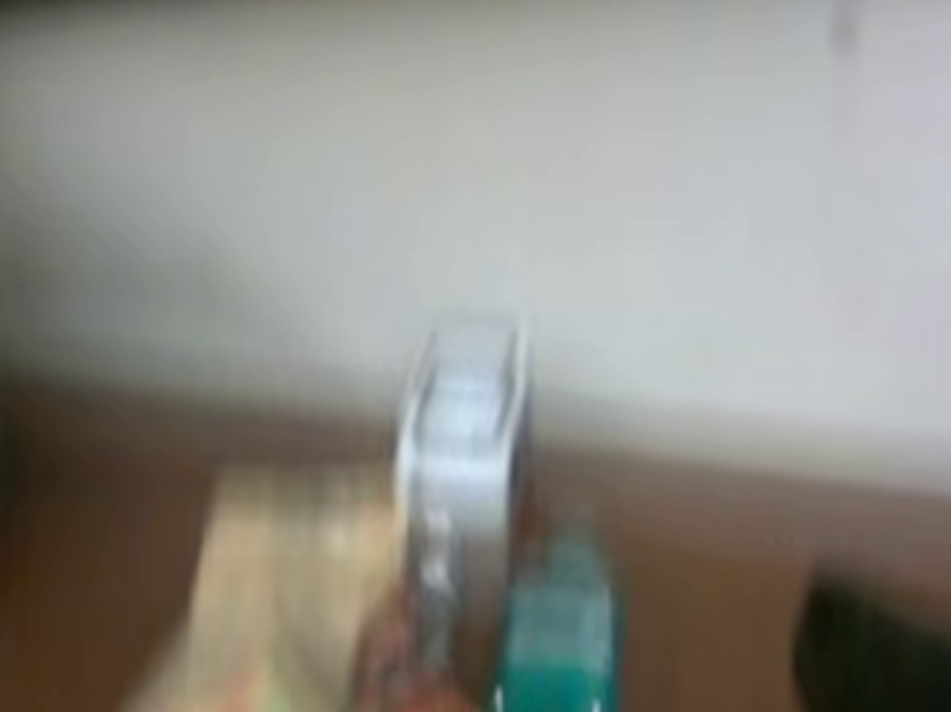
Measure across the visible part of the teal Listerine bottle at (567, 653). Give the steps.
Physical span: about 6.8 cm
Opposite edges: (503, 653), (617, 653)
Span in pixels = 617 - 503 = 114 px
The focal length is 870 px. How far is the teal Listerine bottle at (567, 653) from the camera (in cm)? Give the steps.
Distance from the camera = focal length * physical span / span in pixels = 870 * 6.8 / 114 = 51.9 cm
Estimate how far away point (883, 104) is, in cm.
54.1
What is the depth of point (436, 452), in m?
0.675
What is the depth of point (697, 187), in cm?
61.1
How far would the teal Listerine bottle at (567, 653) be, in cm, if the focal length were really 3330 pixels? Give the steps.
Distance from the camera = focal length * physical span / span in pixels = 3330 * 6.8 / 114 = 198.6 cm
